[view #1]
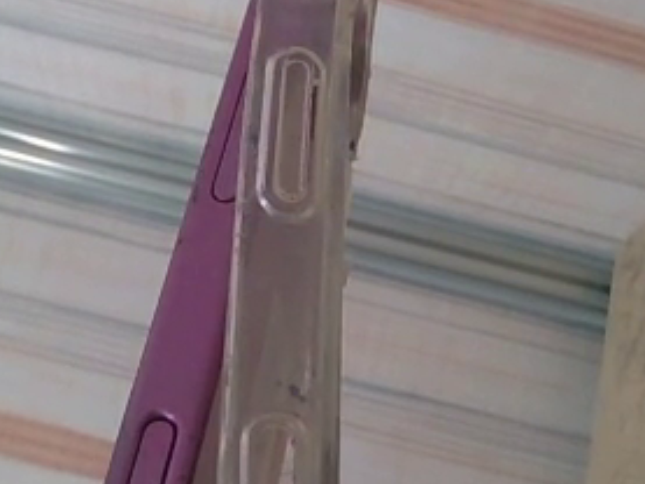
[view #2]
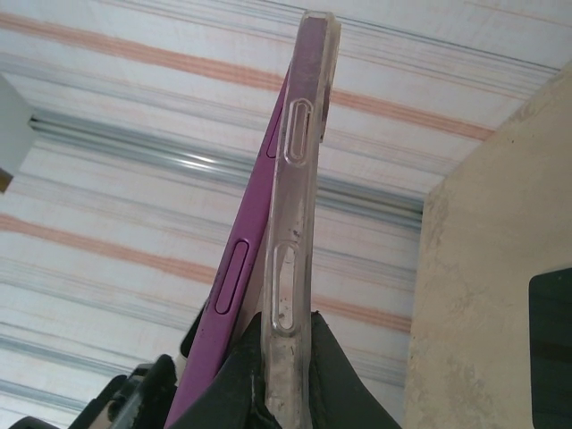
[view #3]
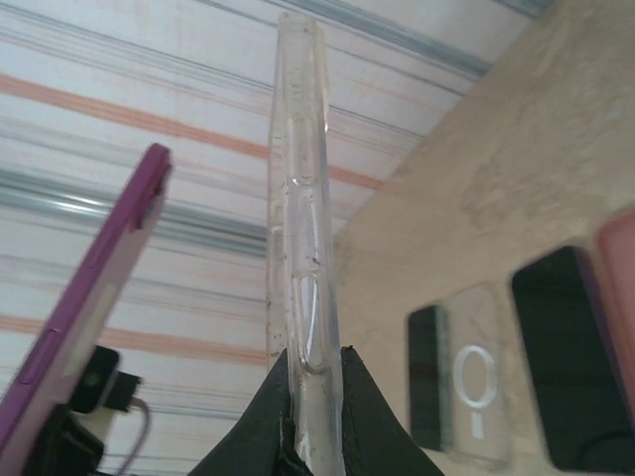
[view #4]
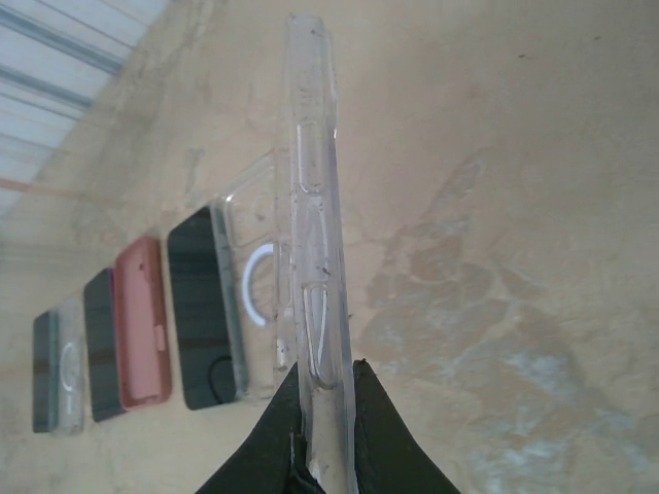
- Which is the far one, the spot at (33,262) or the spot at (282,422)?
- That's the spot at (33,262).
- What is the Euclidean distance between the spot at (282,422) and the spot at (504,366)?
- I'd say 0.14 meters.
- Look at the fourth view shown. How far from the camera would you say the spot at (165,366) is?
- 0.34 meters from the camera.
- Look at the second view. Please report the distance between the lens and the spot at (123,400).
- It's about 0.17 meters away.
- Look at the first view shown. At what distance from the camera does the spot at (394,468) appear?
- About 0.77 meters from the camera.
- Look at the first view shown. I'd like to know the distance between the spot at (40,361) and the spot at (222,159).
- Estimated: 0.70 meters.
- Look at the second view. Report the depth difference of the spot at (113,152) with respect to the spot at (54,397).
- Roughly 0.18 meters farther from the camera.
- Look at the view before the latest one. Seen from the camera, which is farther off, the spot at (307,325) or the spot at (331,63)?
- The spot at (331,63), I'd say.
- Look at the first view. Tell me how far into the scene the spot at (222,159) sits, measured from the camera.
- Around 0.11 meters.
